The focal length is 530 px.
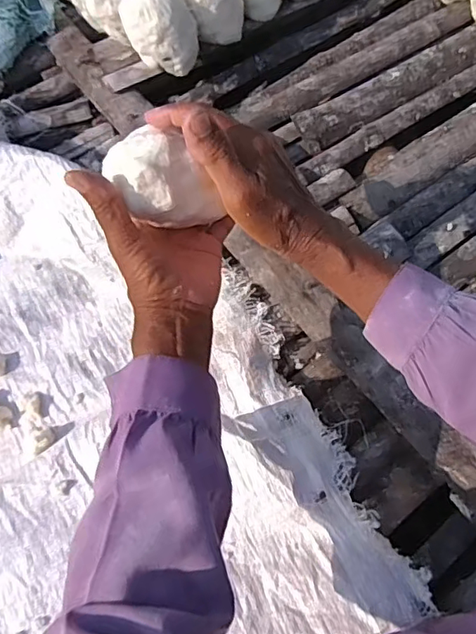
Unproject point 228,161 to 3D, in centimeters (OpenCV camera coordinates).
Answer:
(-0.4, -10.2, 33.9)

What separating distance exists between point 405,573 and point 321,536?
0.078 m

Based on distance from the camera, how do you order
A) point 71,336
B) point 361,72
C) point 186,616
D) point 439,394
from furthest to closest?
point 361,72, point 71,336, point 439,394, point 186,616

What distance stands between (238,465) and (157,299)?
0.668ft

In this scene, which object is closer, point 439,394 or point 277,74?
point 439,394

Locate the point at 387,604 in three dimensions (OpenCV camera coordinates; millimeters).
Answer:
(126, 234, 437)

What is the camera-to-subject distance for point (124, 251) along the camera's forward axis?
15.34 inches

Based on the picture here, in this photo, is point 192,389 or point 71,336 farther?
point 71,336

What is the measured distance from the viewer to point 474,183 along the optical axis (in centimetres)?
63.1

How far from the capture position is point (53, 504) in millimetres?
539

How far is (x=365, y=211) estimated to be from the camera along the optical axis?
2.070ft

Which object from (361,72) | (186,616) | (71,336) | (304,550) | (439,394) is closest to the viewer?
(186,616)

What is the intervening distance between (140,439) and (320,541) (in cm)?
22.3

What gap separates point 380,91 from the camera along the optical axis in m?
0.678

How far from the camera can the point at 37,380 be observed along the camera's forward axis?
60.7 cm

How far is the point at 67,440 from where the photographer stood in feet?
1.819

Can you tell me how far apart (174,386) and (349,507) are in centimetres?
20.5

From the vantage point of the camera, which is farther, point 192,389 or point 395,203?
point 395,203

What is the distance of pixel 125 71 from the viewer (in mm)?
707

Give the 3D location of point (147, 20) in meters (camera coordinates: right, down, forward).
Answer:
(-0.107, -0.363, 0.636)

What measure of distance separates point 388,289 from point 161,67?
0.499m

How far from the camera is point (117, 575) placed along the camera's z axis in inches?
12.78

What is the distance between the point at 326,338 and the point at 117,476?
259mm
